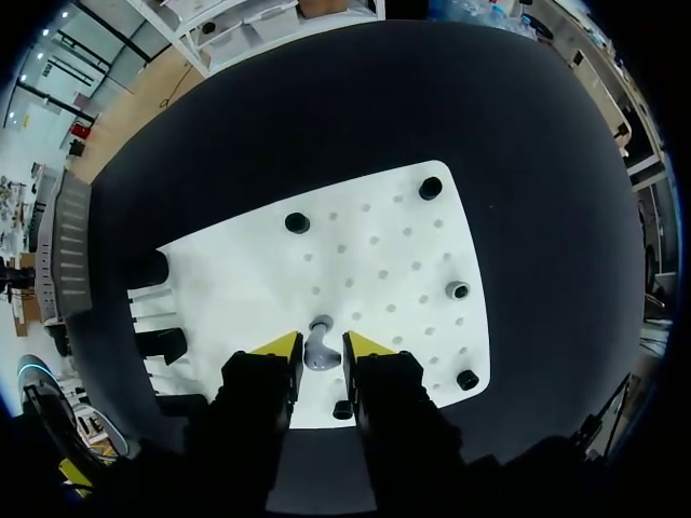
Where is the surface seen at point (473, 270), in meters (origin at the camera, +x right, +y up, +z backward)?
(0.085, -0.011, -0.118)

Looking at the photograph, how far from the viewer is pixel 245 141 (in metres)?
0.155

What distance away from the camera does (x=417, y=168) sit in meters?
0.126

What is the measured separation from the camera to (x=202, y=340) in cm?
14.3

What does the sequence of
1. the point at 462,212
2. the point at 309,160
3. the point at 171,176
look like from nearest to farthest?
1. the point at 462,212
2. the point at 309,160
3. the point at 171,176

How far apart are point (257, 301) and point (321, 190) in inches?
3.14

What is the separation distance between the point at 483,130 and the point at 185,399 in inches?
12.42

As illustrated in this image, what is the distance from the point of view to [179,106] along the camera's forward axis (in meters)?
0.180

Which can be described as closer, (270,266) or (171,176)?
(270,266)

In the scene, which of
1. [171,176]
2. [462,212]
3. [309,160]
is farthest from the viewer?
[171,176]

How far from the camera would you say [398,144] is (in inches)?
5.31

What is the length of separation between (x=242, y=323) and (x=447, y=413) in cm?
15.8

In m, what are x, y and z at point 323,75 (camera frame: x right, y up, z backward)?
(-0.007, 0.149, -0.149)

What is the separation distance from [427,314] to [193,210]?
7.22 inches

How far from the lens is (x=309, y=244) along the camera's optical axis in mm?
134

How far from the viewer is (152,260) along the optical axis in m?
0.134

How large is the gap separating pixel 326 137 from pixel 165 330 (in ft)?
0.622

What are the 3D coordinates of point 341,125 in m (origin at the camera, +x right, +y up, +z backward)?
(0.007, 0.088, -0.142)

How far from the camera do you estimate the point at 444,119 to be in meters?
0.131

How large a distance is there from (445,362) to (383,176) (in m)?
0.120

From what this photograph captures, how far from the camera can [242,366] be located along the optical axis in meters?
0.076

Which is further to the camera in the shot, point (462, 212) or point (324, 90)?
point (324, 90)

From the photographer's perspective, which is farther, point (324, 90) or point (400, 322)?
point (324, 90)
